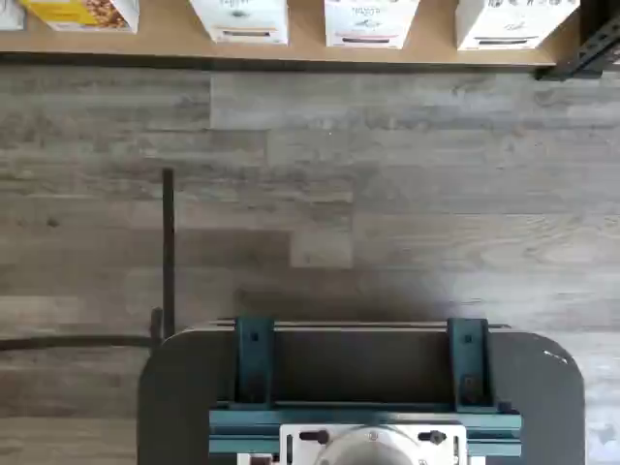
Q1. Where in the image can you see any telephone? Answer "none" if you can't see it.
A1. none

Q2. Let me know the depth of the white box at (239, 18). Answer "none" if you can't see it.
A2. approximately 82.8 centimeters

